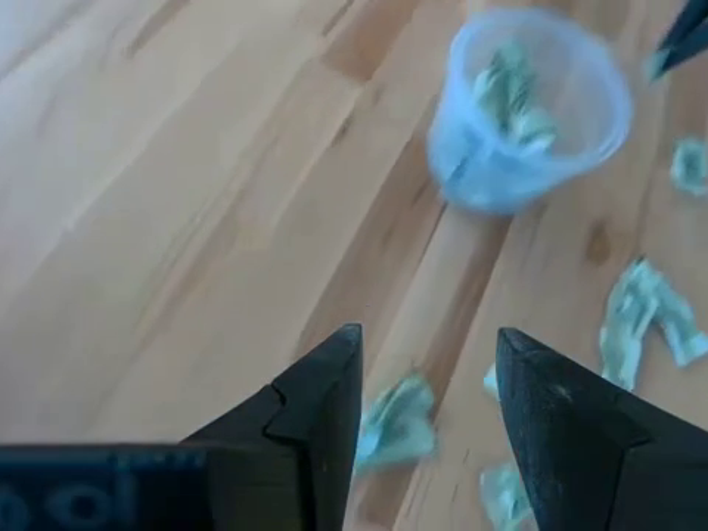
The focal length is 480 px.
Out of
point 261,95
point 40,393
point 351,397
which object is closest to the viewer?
point 351,397

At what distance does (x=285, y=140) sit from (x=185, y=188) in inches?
2.70

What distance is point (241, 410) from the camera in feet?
0.220

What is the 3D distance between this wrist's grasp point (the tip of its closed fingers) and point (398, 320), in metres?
0.170

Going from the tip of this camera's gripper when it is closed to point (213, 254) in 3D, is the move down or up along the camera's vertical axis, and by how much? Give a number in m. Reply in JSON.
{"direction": "up", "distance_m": 0.026}

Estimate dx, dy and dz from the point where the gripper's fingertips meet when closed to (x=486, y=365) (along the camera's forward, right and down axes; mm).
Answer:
(168, 59, 38)

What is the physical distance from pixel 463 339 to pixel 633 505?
224 millimetres

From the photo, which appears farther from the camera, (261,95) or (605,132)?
(261,95)

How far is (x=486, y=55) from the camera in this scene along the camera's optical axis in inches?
10.39

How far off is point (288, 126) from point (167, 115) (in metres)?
0.073

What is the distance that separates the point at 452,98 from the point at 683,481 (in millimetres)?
233

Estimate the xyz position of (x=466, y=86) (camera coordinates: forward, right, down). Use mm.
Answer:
(248, 60, -95)

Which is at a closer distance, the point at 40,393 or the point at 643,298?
the point at 40,393

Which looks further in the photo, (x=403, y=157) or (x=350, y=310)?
(x=403, y=157)

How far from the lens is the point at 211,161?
11.67 inches

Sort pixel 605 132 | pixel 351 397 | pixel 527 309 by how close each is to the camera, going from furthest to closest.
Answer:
pixel 527 309 > pixel 605 132 > pixel 351 397

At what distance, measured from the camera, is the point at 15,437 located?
8.95 inches

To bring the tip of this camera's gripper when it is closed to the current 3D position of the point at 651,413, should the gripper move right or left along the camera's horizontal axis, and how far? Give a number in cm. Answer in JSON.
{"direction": "right", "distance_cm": 2.4}

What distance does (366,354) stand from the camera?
0.875 ft

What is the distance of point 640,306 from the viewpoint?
303mm

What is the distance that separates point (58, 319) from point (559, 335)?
0.280m

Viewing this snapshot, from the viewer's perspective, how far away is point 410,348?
272 mm

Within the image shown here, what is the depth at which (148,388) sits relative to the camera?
9.59 inches

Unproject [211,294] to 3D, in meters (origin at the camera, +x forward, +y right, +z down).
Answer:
(0.266, -0.077, 0.016)

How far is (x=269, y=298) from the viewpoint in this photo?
270 millimetres

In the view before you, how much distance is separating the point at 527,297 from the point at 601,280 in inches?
2.33

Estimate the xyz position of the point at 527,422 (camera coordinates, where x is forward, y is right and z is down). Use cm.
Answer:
(9.0, 3.4, 3.1)
